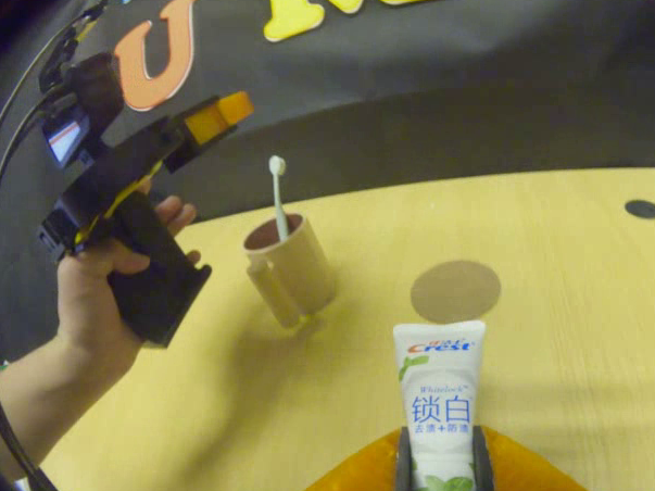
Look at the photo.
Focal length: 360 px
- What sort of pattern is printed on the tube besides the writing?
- Green leaves
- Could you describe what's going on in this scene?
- A hand on the left holds a black gripper device with an orange tip near a cup on a pale wooden table. Another gripper at the bottom of the view has a tube of toothpaste between its jaws. Behind the table is a dark backdrop with colourful letters on it.
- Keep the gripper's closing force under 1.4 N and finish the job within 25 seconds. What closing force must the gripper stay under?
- 1.4 N
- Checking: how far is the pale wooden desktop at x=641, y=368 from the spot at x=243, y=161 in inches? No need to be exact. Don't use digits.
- Twenty-nine inches
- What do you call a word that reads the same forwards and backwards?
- A word that reads the same in both directions is called a palindrome.
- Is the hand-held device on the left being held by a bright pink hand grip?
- No, its grip is black.
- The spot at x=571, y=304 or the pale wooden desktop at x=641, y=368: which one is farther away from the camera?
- The spot at x=571, y=304
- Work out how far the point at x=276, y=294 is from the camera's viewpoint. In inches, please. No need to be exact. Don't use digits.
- Fifteen inches
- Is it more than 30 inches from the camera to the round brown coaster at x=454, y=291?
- No
